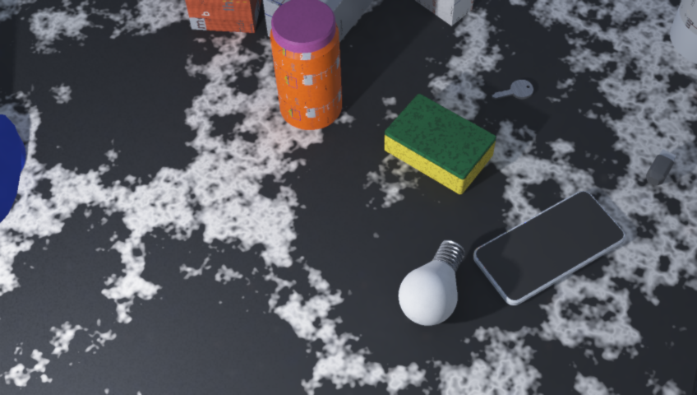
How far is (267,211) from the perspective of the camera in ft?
3.216

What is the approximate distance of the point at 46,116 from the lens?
105.4cm

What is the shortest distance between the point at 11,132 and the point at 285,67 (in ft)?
1.288

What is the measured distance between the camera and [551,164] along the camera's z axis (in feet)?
3.291

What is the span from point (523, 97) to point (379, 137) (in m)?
0.170

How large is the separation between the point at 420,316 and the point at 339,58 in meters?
0.282

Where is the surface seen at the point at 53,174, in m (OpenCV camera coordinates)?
(-0.317, -0.025, 1.011)

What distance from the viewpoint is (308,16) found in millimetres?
933

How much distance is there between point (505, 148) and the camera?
1.016 meters

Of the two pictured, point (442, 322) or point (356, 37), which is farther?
point (356, 37)

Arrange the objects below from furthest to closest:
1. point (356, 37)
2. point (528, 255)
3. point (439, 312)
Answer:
point (356, 37)
point (528, 255)
point (439, 312)

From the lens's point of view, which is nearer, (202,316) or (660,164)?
(202,316)

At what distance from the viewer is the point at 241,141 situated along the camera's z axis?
1.029 m

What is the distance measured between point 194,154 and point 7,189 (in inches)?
16.73

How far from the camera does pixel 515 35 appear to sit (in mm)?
1102

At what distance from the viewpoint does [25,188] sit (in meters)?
1.002

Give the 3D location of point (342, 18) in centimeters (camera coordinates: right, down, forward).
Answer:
(-0.7, -20.5, 107.7)
